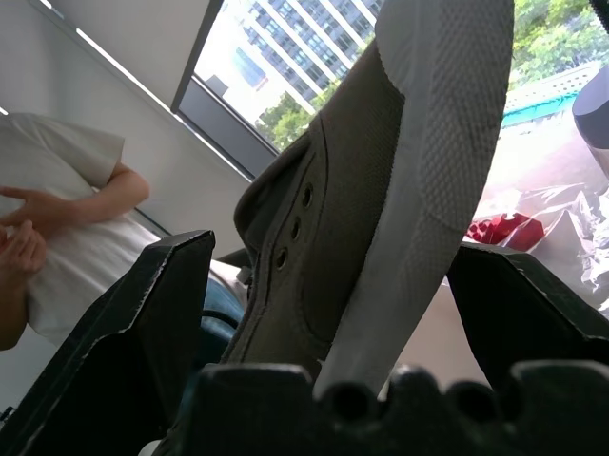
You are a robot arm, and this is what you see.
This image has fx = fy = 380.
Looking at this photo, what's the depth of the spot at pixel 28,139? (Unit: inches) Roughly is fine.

34 in

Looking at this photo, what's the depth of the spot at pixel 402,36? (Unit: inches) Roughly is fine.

3 in

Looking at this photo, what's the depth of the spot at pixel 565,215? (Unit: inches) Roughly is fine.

14 in

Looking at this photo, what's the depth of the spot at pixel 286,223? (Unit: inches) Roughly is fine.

5 in

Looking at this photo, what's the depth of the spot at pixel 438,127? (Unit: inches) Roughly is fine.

3 in

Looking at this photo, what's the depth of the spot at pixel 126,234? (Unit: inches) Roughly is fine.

35 in

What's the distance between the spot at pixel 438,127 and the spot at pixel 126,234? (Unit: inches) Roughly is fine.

37 in

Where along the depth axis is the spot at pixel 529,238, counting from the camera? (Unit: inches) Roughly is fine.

15 in

